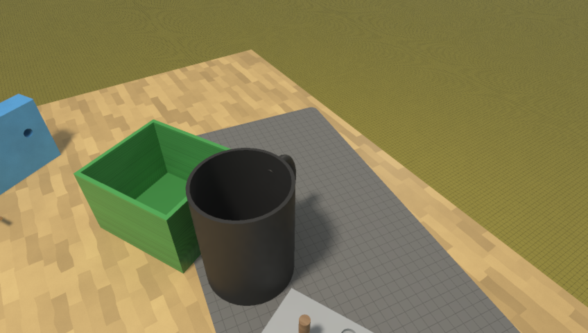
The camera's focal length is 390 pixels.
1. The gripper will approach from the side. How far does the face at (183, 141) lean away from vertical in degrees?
0 deg
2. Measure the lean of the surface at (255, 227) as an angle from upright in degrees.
0 deg
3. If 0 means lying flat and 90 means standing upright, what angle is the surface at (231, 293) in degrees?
90 deg
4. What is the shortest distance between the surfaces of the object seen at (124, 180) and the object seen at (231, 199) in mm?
8 mm
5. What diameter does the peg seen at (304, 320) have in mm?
9 mm
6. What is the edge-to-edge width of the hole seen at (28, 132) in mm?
11 mm
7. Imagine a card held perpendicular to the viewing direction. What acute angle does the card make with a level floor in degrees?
48 deg
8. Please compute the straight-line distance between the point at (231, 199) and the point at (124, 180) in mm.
131 mm
